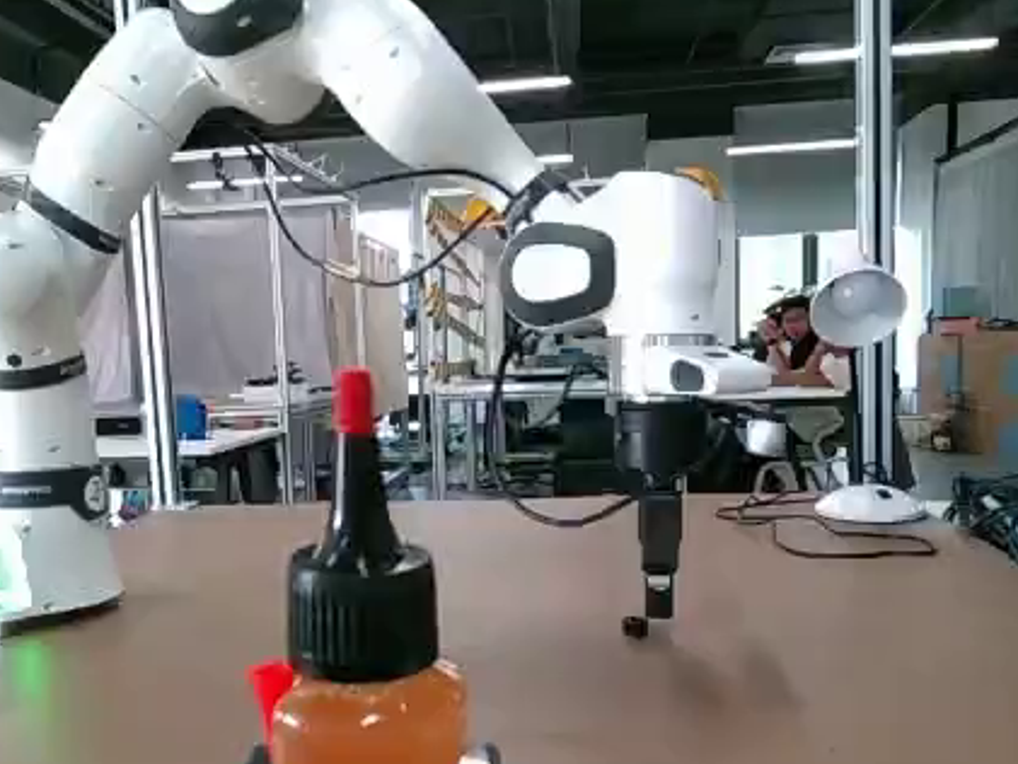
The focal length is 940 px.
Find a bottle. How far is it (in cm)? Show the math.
Pixel: (371, 712)
Endpoints: (279, 701), (465, 701)
Size in pixels = 465 - 279 = 186 px
Real size ≈ 2.6 cm
Depth = focal length * real size / size in pixels = 940 * 2.6 / 186 = 13.1 cm
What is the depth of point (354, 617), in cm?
12.3
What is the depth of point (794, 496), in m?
1.417
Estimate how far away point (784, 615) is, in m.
0.844
